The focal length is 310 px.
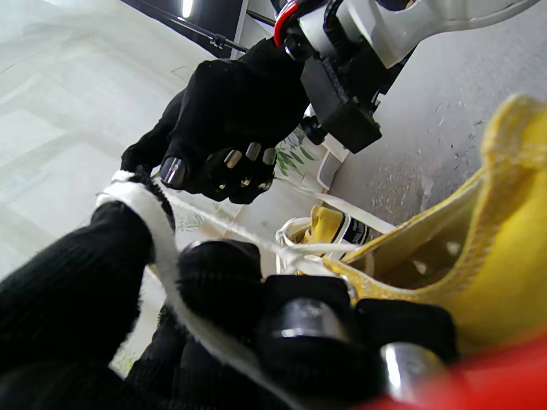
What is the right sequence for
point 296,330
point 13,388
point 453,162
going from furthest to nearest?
point 453,162 → point 296,330 → point 13,388

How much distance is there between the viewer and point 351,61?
0.17 meters

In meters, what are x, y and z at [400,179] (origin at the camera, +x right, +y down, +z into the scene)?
(0.138, -0.028, 0.367)

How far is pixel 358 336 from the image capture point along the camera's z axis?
0.07 meters

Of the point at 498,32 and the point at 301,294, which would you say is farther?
the point at 498,32

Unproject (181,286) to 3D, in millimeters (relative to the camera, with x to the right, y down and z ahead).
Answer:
(-22, 20, 72)

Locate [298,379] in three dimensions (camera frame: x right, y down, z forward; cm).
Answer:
(0.5, 3.4, 6.0)

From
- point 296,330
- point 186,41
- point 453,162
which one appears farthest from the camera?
point 186,41

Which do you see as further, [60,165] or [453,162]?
[60,165]

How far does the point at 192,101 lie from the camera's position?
20.7 centimetres

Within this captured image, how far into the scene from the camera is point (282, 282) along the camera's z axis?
0.08m

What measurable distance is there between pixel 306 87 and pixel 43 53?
2.498 feet

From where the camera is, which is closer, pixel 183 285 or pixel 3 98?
pixel 183 285

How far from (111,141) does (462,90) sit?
0.57m

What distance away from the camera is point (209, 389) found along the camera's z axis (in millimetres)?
68

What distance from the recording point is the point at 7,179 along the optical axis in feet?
1.53

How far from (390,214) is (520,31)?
0.18m

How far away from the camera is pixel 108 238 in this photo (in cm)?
6.6

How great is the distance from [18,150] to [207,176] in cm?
49.5

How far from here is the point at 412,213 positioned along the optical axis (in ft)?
0.94

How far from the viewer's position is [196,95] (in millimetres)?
205

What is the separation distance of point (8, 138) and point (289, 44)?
1.891 feet

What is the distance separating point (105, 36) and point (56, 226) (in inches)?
22.21
